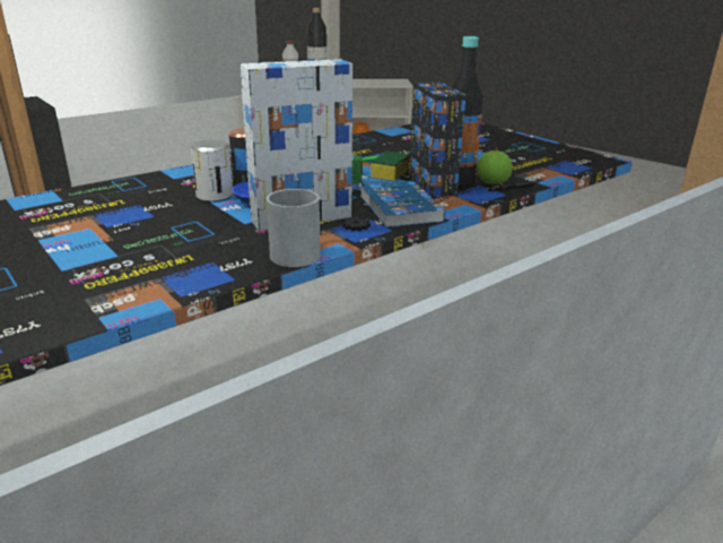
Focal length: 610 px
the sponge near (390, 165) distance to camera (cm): 134.7
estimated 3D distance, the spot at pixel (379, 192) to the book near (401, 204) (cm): 7.5
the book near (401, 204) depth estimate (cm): 116.8
